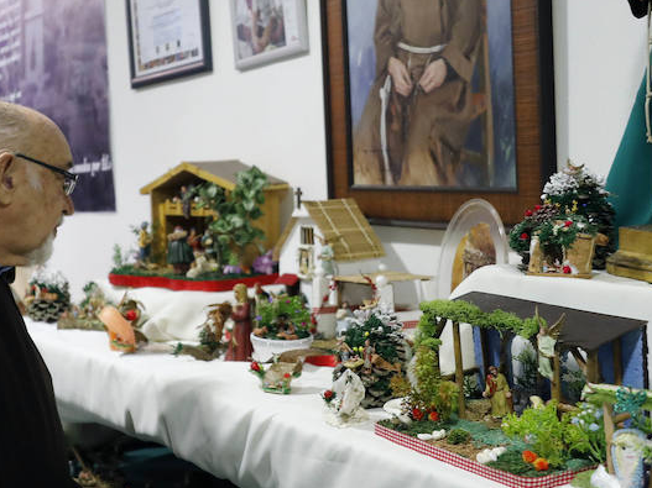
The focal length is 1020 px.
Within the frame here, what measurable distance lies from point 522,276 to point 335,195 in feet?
3.68

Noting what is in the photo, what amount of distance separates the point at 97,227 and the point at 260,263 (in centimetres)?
187

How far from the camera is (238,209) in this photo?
300 cm

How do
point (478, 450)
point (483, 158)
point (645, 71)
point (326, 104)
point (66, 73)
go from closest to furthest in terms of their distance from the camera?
point (478, 450) < point (645, 71) < point (483, 158) < point (326, 104) < point (66, 73)

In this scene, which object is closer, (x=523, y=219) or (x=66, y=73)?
(x=523, y=219)

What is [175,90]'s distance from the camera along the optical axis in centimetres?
391

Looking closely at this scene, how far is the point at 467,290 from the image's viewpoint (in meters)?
2.06

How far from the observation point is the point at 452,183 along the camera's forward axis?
8.45 feet

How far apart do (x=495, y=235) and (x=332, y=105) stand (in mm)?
889

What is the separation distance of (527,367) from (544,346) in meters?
0.10

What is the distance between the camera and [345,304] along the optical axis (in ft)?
8.66

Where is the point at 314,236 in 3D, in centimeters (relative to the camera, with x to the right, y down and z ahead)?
(-3, -2, 274)

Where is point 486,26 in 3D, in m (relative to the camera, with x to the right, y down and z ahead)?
(0.38, -0.52, 2.43)

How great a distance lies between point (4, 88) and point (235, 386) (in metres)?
3.65

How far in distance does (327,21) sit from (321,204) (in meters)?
0.57

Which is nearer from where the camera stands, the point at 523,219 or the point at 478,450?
the point at 478,450

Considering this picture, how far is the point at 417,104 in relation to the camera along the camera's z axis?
8.75 ft

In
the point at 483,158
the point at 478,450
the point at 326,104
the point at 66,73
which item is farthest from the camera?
the point at 66,73

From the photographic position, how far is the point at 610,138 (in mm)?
2203

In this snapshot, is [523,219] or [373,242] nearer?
[523,219]

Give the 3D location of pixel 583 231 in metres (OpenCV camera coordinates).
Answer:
(0.47, -0.02, 1.89)

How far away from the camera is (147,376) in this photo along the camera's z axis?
8.02ft

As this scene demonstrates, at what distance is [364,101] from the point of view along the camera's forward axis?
9.37 ft
